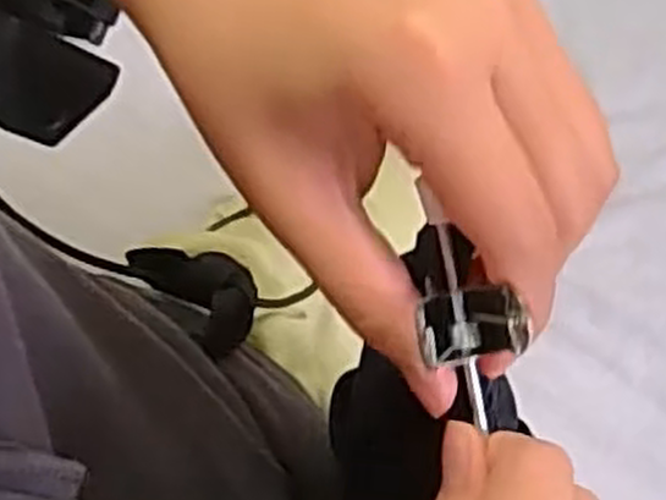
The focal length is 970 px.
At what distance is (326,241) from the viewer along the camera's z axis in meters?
0.21

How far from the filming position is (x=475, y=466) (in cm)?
21.3

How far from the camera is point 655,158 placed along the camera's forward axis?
864 millimetres

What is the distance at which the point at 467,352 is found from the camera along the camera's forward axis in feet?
0.70

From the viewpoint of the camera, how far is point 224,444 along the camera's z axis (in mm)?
350

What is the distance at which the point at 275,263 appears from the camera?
567 mm

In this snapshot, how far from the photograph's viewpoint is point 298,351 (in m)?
0.52

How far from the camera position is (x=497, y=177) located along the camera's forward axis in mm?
190

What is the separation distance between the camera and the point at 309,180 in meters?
0.21
